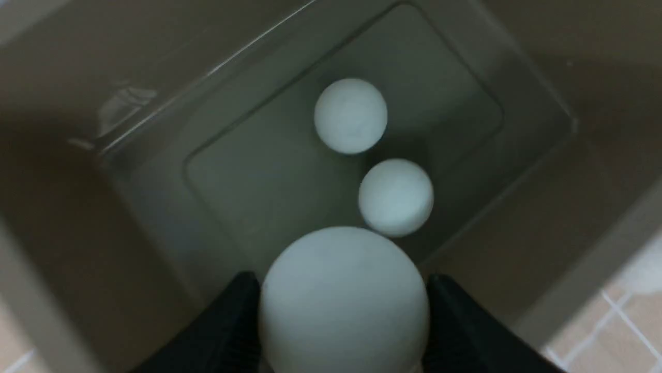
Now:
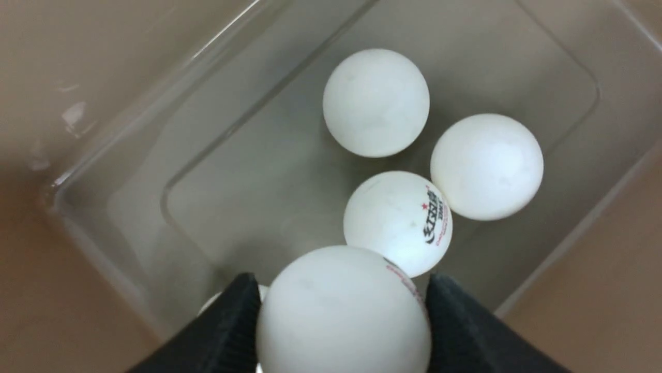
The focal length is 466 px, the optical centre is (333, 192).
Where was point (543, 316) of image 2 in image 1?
[449, 268]
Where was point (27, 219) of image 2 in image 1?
[87, 171]
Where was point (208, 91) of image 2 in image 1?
[223, 94]
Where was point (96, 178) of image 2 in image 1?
[137, 148]
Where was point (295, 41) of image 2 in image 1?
[289, 63]
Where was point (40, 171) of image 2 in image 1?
[98, 139]
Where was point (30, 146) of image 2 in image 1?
[96, 119]
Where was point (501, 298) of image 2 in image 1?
[423, 257]
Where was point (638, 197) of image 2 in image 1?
[525, 192]
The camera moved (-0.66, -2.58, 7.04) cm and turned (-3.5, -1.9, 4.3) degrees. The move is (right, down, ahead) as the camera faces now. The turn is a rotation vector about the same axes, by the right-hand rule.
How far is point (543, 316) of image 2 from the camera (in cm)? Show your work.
Same point in image 1: (449, 268)
Lens distortion: small
Corrected for the turn = (449, 268) rotated by (3.5, 1.9, -4.3) degrees = (469, 230)
Parallax in y = 230 - 316 = -86 px
Pixels from centre = 230 - 192 = 38 px
Depth = (focal length · move down - pixels from centre · move ahead) / parallax = (466 · (-2.58) - 38 · 7.04) / (-86) = (-1202.28 - 267.52) / (-86) = -1469.8 / (-86) = 17.1 cm
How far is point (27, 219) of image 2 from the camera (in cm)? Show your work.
Same point in image 1: (87, 171)
Lens distortion: small
Corrected for the turn = (87, 171) rotated by (3.5, 1.9, -4.3) degrees = (104, 161)
Parallax in x = 104 - 27 = 77 px
Pixels from centre = 104 - 333 = -229 px
Depth = (focal length · move right - pixels from centre · move ahead) / parallax = (466 · (-0.66) - (-229) · 7.04) / 77 = (-307.56 - (-1612.16)) / 77 = 1304.6 / 77 = 16.9 cm
